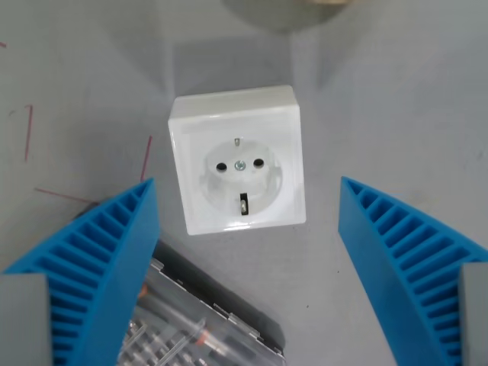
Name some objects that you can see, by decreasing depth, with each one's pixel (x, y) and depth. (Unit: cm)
clear plastic box: [168, 325]; 29.0 cm
metal screw: [240, 165]; 23.6 cm
white power socket: [238, 155]; 23.2 cm

